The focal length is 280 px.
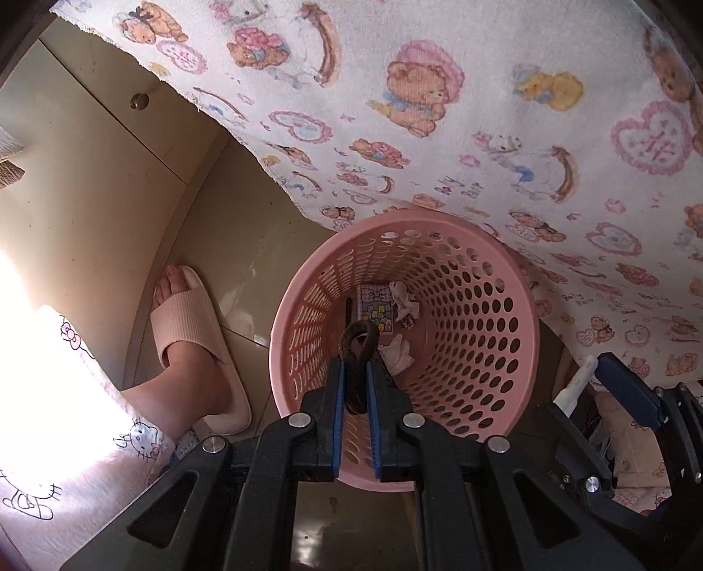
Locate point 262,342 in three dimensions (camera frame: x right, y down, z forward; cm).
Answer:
(-13.6, 8.7, 40.3)

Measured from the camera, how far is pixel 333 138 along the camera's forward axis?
133 millimetres

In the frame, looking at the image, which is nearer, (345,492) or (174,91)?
(174,91)

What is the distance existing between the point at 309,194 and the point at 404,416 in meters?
0.237

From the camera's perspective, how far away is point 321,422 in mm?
79

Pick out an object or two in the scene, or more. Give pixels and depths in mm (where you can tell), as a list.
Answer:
- beige cabinet (83, 174)
- colourful small packet (376, 307): 394 mm
- pink perforated basket (511, 319): 243 mm
- pink slipper (190, 327): 330 mm

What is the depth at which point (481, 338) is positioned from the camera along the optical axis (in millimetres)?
298

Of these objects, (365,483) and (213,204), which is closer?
(365,483)

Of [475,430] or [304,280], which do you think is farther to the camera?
[475,430]

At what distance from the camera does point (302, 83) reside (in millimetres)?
86

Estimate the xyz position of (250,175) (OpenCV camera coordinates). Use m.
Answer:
(-0.166, -0.182, 0.411)

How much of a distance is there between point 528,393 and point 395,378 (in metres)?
0.223

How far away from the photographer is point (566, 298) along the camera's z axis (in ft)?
0.778

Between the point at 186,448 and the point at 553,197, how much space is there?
513mm

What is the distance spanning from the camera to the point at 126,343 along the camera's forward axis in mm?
322

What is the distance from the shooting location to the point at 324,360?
1.238ft

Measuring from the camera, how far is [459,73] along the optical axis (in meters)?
0.055

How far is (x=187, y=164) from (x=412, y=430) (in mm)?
422
